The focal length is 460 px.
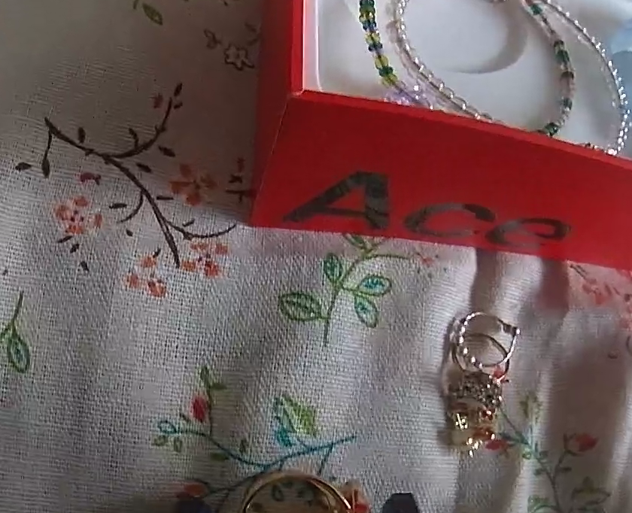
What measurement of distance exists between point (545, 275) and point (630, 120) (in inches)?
2.07

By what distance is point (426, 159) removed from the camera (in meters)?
0.101

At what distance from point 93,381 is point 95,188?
0.046 metres

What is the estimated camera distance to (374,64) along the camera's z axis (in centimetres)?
11.1

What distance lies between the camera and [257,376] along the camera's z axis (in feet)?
0.393

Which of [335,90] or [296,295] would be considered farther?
[296,295]

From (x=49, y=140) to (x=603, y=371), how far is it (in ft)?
0.532

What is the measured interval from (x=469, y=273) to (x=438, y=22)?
0.219ft

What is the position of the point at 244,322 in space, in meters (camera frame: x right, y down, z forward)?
(-0.016, 0.015, 0.123)

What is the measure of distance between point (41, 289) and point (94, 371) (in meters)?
0.023

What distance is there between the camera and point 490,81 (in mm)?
123

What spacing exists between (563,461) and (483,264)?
2.37 inches

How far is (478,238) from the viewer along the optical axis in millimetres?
140

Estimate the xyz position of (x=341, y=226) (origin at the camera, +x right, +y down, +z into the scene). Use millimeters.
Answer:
(6, -7, 133)

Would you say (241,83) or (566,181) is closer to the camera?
(566,181)

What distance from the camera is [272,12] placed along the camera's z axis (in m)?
0.122

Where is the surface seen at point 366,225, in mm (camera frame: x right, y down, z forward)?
(12, -8, 134)

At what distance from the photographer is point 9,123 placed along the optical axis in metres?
0.120

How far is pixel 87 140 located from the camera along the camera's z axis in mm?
125

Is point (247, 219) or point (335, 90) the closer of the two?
point (335, 90)

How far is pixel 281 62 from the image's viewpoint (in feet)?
0.311
